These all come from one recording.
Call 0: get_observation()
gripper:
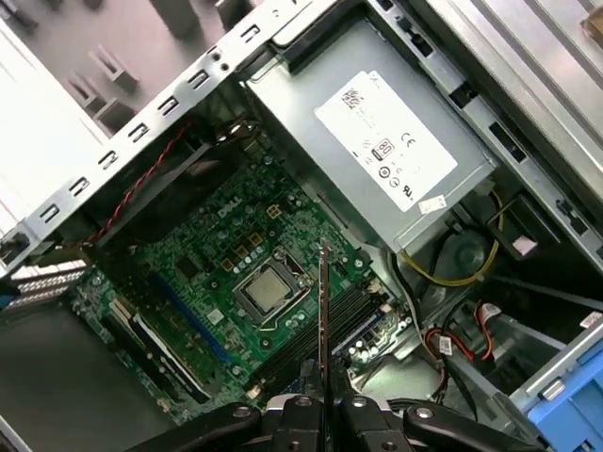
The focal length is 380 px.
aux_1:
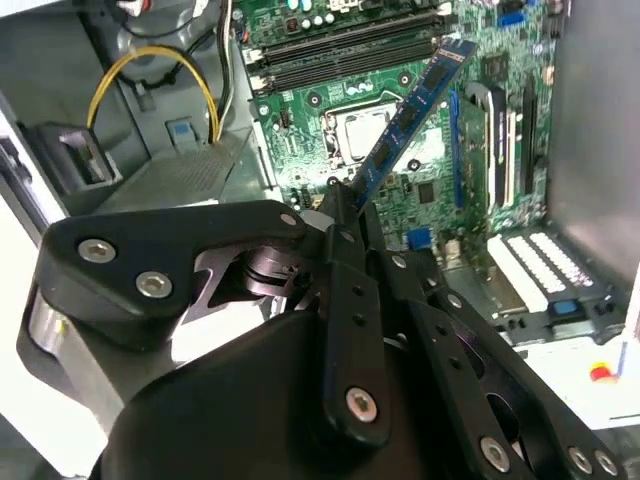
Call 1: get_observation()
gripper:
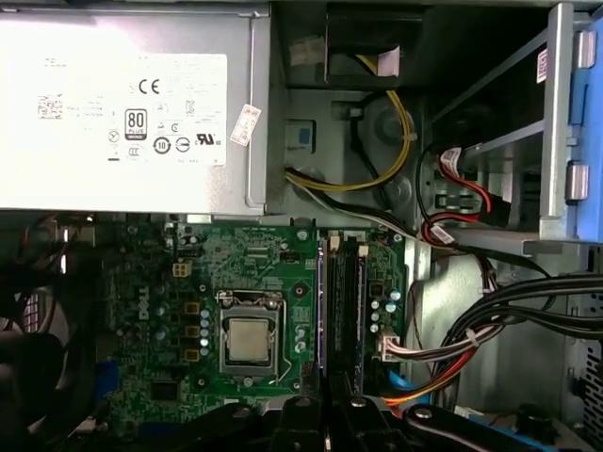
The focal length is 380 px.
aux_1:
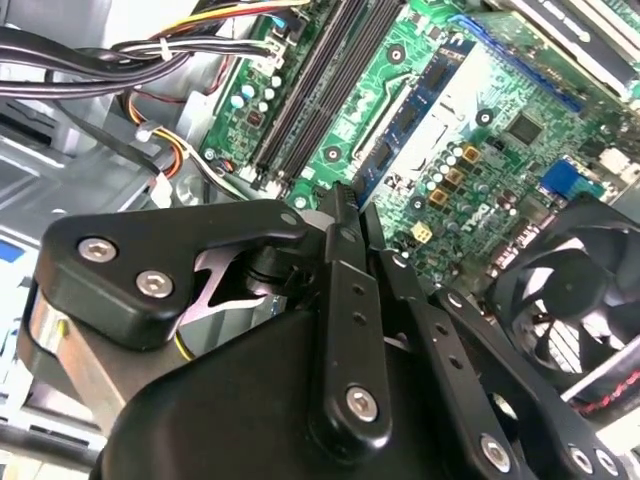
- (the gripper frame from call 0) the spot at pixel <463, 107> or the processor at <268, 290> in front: the spot at pixel <463, 107>
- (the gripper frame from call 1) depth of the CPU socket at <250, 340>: 28.3 cm
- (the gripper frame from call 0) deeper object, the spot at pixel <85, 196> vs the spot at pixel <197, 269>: the spot at pixel <197, 269>
